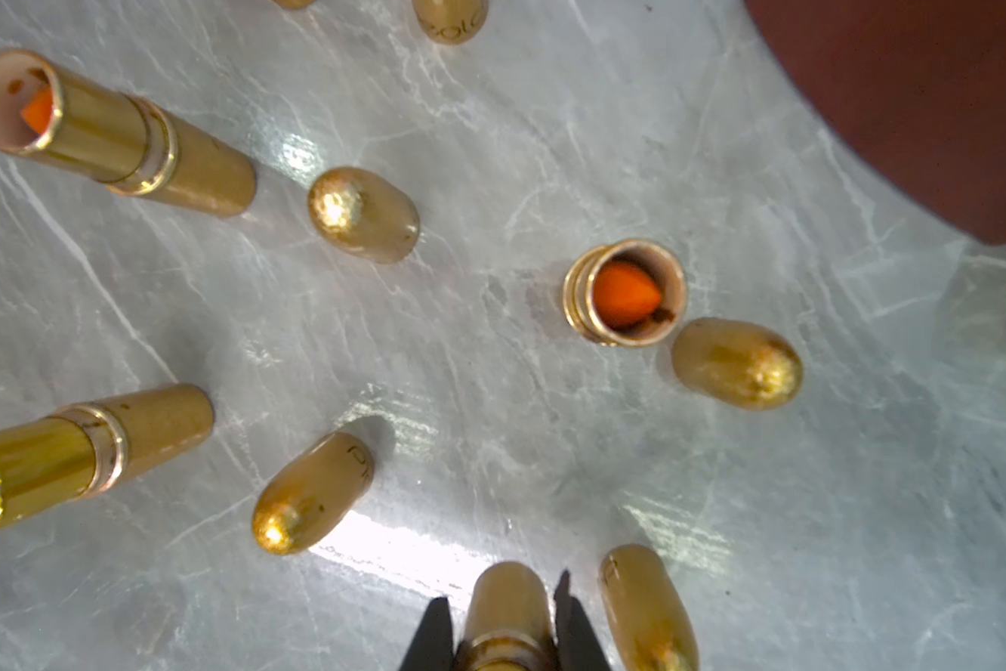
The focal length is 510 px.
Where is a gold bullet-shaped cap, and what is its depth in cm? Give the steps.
Pixel: (649, 623)
Endpoints: (614, 640), (685, 610)
Apparent span = sqrt((685 - 614)^2 + (640 - 610)^2) = 77 px
Physical span ≈ 1.8 cm
Distance from the camera = focal length * physical span / apparent span = 510 * 1.8 / 77 = 11.9 cm
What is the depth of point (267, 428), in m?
0.145
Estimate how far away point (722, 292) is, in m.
0.137
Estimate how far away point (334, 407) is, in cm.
14.4
